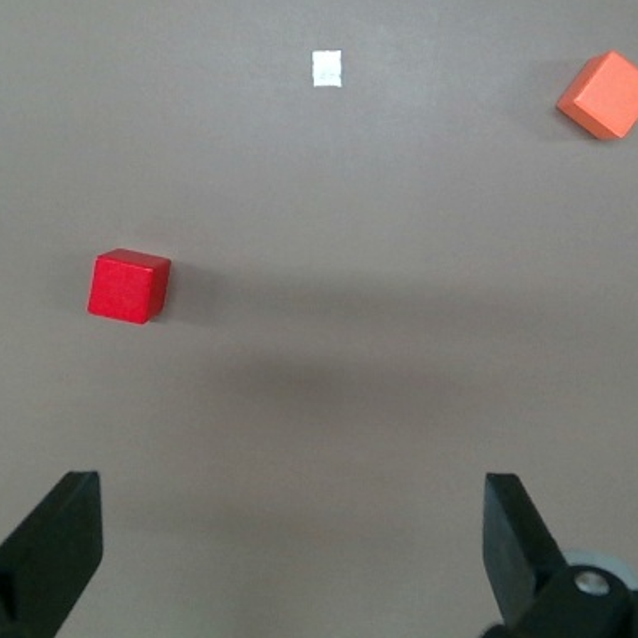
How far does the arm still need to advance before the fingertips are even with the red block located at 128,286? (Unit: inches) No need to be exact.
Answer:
The red block located at 128,286 is 15 inches ahead.
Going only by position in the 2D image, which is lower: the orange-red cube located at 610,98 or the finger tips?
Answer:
In the 2D image, the finger tips appear lower than the orange-red cube located at 610,98.
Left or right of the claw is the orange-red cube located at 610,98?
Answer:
Pretty sure it's right.
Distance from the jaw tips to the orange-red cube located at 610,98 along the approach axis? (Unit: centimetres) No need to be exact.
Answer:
Approximately 35 centimetres.
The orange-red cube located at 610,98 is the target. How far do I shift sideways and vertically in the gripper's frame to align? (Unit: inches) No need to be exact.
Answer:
Move the gripper 9 inches right and 6 inches up.
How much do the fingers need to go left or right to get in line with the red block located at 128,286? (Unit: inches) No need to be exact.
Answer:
6 inches left, roughly.
